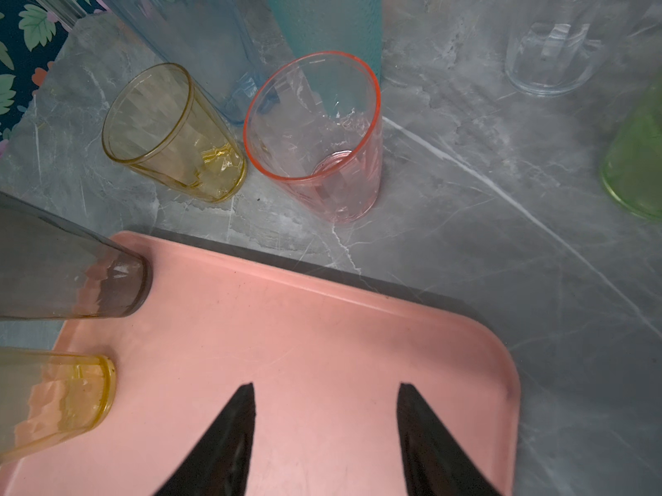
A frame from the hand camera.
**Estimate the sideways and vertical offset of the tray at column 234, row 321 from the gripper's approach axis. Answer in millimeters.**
70 left and 75 down

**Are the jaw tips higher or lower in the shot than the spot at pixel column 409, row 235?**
lower

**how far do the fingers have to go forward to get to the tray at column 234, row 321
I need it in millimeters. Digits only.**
119

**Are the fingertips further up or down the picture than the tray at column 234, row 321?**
down

